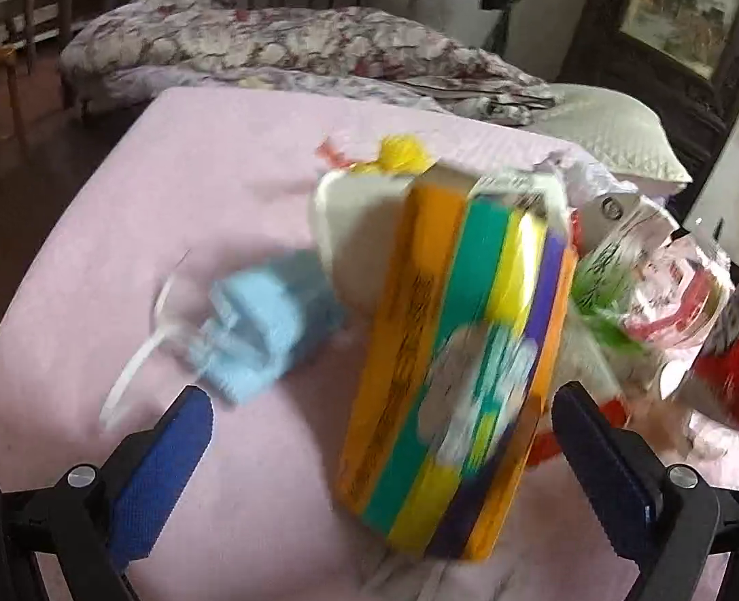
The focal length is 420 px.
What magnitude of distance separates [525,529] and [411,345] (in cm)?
8.5

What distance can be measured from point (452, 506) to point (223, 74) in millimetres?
1025

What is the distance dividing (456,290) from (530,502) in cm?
9.1

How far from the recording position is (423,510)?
108mm

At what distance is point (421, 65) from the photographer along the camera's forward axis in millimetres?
1013

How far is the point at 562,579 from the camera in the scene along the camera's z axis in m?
0.12

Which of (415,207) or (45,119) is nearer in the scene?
(415,207)

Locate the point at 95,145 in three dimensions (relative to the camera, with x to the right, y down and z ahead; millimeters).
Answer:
(-959, -514, 1156)

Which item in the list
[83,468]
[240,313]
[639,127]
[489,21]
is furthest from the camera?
[489,21]

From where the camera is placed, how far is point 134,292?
170mm

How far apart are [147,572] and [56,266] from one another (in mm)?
152

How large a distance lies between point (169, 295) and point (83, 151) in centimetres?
139.4

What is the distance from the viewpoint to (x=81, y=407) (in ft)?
0.42

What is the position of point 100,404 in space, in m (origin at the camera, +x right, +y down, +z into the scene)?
(-0.100, 0.041, 0.130)

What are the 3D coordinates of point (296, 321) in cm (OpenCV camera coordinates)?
(-2.7, 0.8, 15.0)

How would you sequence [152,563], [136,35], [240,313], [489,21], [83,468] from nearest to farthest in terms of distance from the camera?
[83,468] → [152,563] → [240,313] → [136,35] → [489,21]

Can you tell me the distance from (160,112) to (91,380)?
0.26 metres

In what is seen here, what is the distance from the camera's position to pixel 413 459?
111 millimetres

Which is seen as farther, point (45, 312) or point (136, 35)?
point (136, 35)

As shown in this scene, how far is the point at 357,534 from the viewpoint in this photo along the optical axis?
12.1 centimetres

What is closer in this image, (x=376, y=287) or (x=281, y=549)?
(x=281, y=549)

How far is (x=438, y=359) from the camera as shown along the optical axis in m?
0.11

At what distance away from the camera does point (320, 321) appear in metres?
0.16
